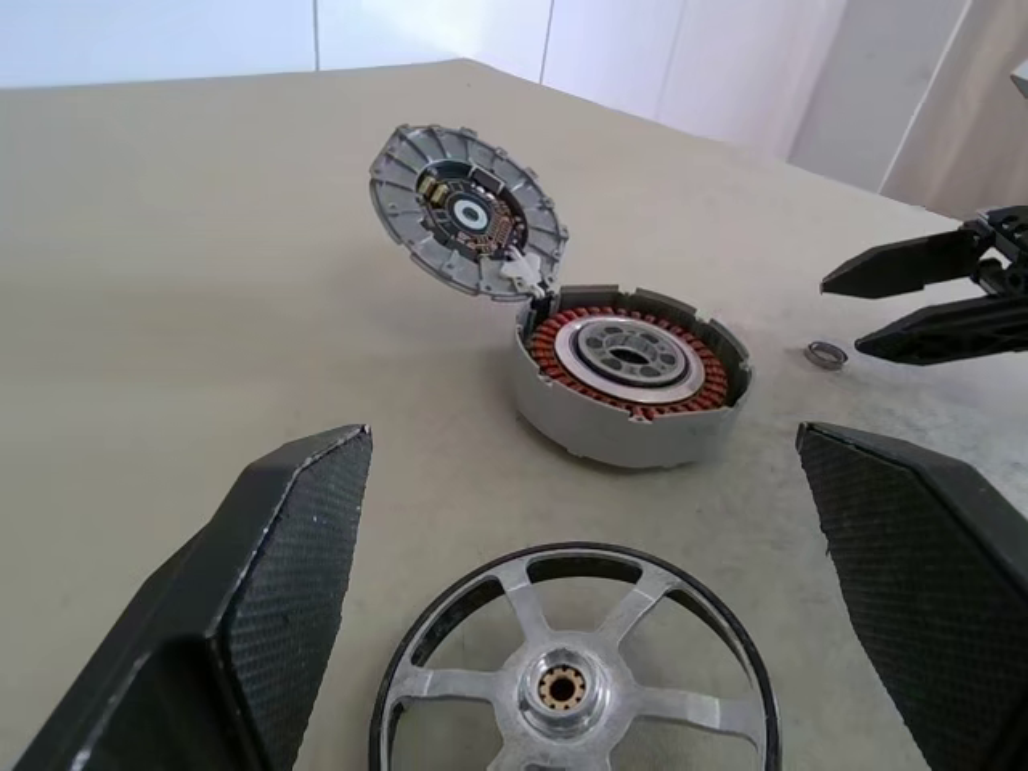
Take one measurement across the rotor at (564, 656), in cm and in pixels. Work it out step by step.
True size ≈ 8.4 cm
Edges: (394, 656), (758, 656)
Size in pixels = 758 − 394 = 364 px
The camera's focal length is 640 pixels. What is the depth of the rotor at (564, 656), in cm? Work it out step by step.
Depth = focal length × true size ÷ size in pixels = 640 × 8.4 ÷ 364 = 14.8 cm
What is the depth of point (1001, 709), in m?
0.061
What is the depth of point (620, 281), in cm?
35.3
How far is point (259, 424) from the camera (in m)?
0.223
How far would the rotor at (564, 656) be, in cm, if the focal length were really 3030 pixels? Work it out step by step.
Depth = focal length × true size ÷ size in pixels = 3030 × 8.4 ÷ 364 = 69.9 cm
